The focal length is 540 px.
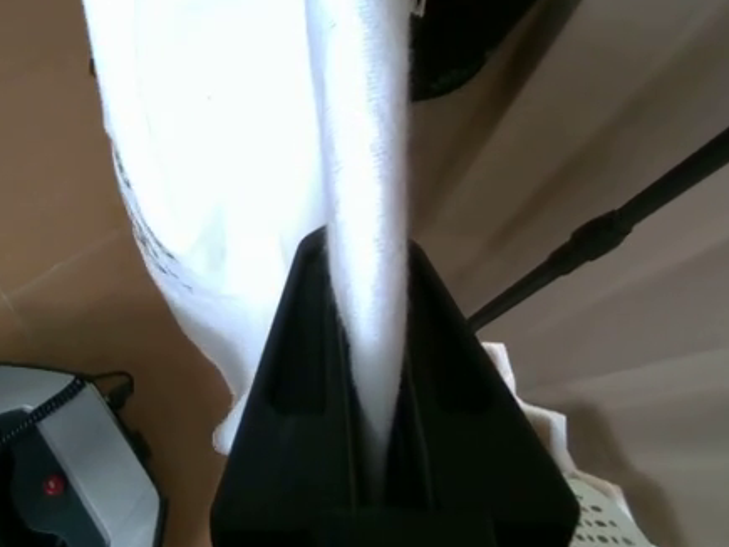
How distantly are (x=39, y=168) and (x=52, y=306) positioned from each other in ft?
1.079

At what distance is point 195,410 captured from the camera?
3.527 ft

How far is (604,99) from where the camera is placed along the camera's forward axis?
0.656 meters

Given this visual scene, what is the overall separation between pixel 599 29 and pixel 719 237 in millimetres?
273

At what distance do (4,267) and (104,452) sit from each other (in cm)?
51.5

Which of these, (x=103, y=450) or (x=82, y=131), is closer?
(x=103, y=450)

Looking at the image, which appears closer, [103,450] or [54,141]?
[103,450]

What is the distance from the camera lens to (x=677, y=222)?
0.669 m

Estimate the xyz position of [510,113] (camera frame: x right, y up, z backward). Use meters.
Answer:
(0.205, 0.227, -0.778)

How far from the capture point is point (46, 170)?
3.801 ft

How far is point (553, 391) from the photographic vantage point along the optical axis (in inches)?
42.18

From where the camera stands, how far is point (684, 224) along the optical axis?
0.665 meters

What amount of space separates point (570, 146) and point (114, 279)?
91.7cm

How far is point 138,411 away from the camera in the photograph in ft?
3.441

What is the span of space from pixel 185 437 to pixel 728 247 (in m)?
0.946

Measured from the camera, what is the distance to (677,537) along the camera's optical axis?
99.7cm

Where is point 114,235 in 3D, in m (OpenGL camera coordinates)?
(-0.554, 0.083, -1.150)

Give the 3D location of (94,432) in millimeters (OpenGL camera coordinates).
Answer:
(-444, -261, -849)

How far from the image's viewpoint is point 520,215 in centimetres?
88.1

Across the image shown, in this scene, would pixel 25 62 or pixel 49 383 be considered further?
pixel 25 62

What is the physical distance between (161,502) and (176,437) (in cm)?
24.7
